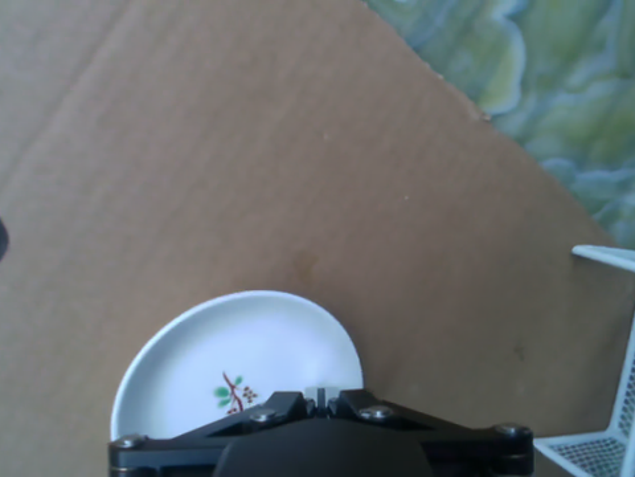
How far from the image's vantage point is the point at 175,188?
0.225 metres

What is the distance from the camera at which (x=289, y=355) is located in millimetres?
235

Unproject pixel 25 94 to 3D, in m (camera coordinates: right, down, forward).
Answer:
(-0.096, -0.047, 0.201)

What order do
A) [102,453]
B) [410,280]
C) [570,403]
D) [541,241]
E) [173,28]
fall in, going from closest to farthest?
[173,28]
[102,453]
[410,280]
[541,241]
[570,403]

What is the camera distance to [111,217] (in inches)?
8.62

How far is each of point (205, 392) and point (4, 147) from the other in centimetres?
11.1

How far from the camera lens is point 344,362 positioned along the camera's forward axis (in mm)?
239

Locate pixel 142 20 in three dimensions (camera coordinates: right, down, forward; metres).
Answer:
(-0.061, -0.076, 0.209)

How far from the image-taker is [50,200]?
8.28 inches

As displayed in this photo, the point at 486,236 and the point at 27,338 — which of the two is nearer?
the point at 27,338

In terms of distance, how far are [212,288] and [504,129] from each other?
0.159 m

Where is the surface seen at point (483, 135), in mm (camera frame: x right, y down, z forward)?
(78, -48, 278)

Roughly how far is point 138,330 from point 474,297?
0.158 meters

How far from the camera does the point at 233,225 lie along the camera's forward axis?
23.7 centimetres

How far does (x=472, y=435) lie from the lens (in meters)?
0.122

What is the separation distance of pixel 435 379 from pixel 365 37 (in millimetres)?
164

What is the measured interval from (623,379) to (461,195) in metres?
0.164

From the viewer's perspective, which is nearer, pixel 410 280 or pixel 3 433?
pixel 3 433

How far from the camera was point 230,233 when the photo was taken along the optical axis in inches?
9.34

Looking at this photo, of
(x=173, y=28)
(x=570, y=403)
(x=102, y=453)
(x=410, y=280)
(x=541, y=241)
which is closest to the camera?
(x=173, y=28)

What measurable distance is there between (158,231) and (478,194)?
149 millimetres

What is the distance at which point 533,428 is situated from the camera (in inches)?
12.88

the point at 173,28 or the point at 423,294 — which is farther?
the point at 423,294
